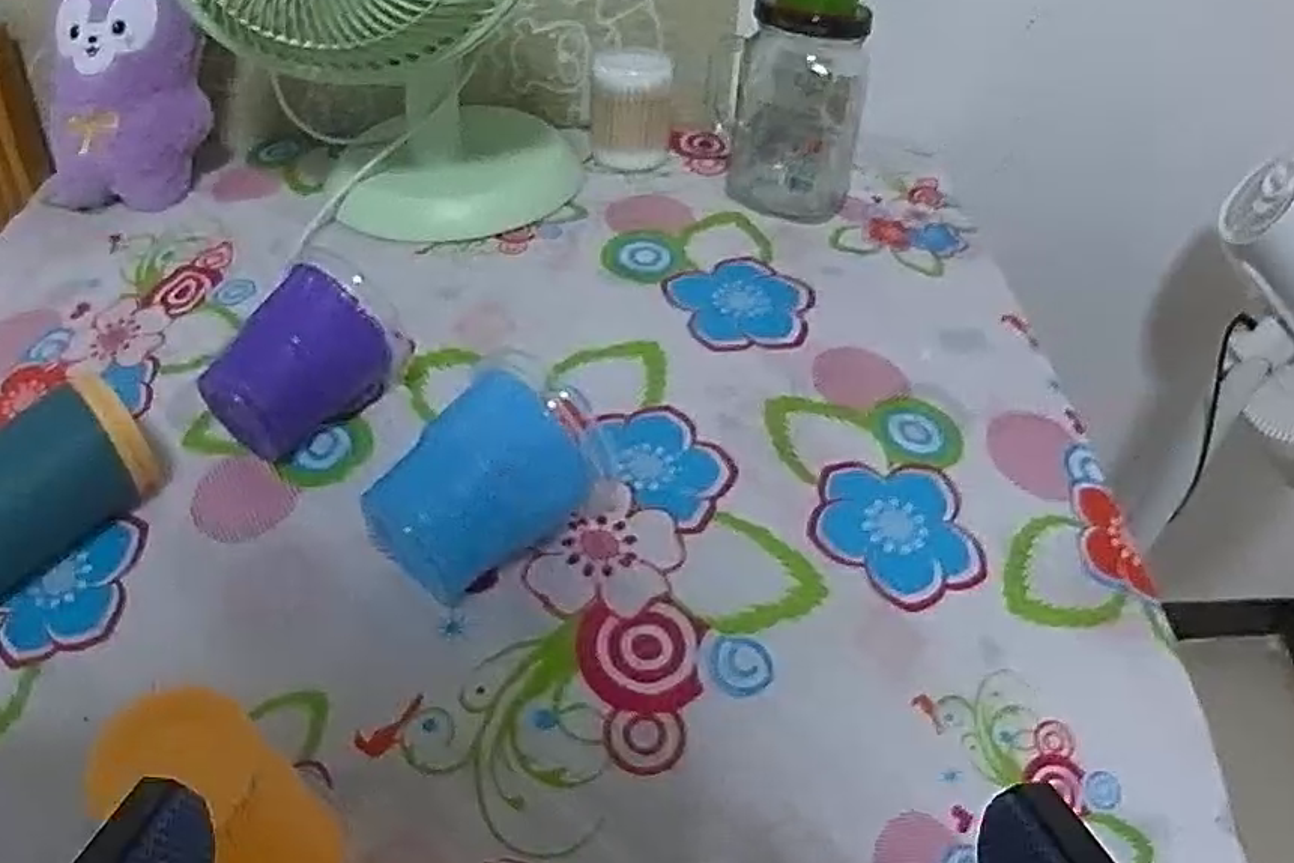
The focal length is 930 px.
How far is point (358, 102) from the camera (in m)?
0.639
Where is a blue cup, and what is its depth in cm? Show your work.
Location: (505, 463)
Edges: (429, 425), (543, 540)
Apparent span = √((543 - 429)² + (540 - 425)²) = 162 px
Physical span ≈ 6.1 cm
Depth = focal length · physical span / apparent span = 930 · 6.1 / 162 = 35.0 cm
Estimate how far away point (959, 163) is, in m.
0.671
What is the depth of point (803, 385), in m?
0.453
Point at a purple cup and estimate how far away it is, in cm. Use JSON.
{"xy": [313, 355], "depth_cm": 38.8}
